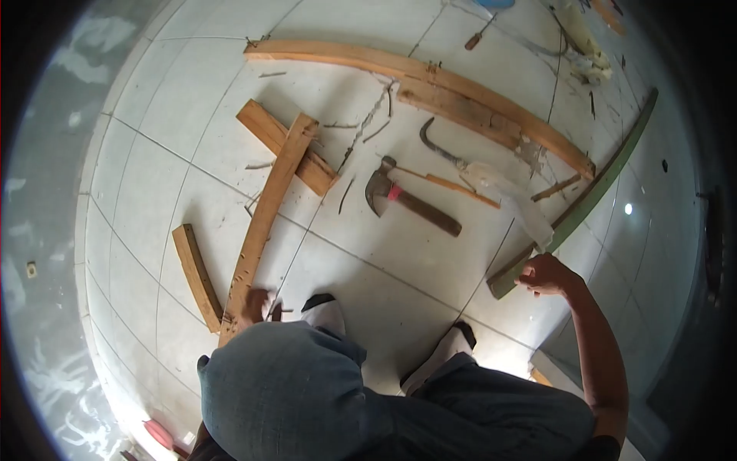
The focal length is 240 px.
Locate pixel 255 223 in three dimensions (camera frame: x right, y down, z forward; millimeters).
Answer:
(-209, -41, 431)

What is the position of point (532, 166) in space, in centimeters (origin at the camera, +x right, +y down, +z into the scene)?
(42.2, -19.3, 45.0)

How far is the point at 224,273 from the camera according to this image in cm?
52.4

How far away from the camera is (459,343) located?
482 mm

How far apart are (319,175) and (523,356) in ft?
2.404

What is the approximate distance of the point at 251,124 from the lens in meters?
0.438

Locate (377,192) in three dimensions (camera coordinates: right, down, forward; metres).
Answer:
(0.030, -0.101, 0.453)

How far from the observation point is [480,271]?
49.2cm

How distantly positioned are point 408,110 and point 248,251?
450 millimetres

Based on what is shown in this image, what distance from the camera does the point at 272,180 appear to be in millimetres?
413

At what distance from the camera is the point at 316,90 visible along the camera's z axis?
453 mm

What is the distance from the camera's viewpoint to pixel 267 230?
1.445 ft

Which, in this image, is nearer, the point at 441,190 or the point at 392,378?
the point at 441,190

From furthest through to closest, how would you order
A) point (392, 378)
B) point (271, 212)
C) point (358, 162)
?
point (392, 378) → point (358, 162) → point (271, 212)

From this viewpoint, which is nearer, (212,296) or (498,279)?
(498,279)

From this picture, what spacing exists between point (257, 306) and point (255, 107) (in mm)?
425

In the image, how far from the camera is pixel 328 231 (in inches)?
19.65

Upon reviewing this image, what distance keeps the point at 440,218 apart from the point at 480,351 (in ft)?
1.177

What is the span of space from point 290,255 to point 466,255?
0.391 meters

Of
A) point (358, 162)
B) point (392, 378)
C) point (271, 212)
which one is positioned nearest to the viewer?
point (271, 212)

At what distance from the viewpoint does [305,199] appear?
0.493 meters

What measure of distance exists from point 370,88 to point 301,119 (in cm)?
18.5
